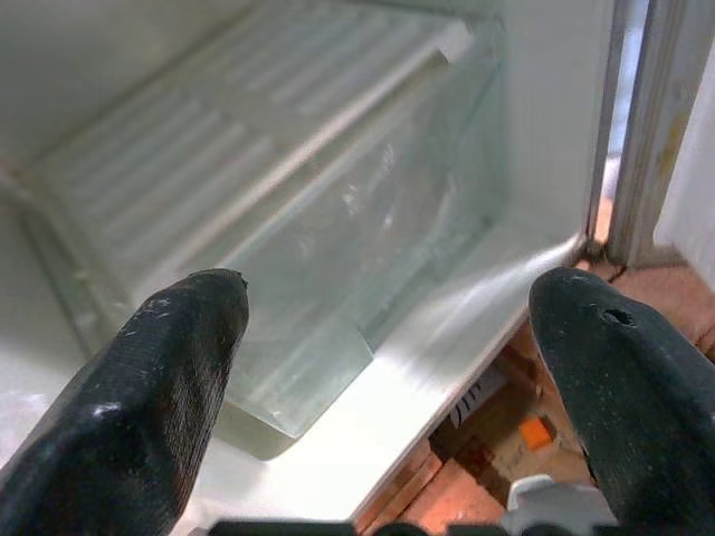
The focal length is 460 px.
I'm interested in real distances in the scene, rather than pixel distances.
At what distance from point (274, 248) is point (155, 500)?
0.767 ft

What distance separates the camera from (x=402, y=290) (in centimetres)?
43.7

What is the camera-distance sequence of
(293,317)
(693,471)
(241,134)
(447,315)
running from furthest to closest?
(447,315) → (293,317) → (241,134) → (693,471)

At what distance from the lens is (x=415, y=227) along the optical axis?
15.86 inches

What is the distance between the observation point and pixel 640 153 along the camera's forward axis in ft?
1.20

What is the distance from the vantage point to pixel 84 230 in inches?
10.95

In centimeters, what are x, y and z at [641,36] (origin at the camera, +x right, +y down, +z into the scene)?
(18.3, -15.3, 29.8)

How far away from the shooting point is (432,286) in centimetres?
46.6

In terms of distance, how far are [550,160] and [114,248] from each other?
14.54 inches

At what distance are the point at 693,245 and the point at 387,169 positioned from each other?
10.79 inches

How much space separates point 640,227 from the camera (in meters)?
0.43

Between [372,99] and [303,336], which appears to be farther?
[303,336]

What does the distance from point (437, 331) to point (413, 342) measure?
0.082 ft

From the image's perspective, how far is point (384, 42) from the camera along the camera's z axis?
296 millimetres

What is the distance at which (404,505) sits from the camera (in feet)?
1.68

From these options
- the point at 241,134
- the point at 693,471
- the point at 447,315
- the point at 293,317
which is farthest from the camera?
the point at 447,315

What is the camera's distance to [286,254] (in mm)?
304

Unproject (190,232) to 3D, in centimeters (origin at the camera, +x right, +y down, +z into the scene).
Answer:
(-9.4, -2.0, 24.9)

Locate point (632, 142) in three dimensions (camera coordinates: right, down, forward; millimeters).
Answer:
(216, -101, 362)

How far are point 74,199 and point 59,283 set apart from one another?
6.3cm

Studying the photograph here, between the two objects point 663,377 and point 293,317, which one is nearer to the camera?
point 663,377

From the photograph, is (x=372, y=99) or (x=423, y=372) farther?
(x=423, y=372)

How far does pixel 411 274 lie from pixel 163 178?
9.36 inches
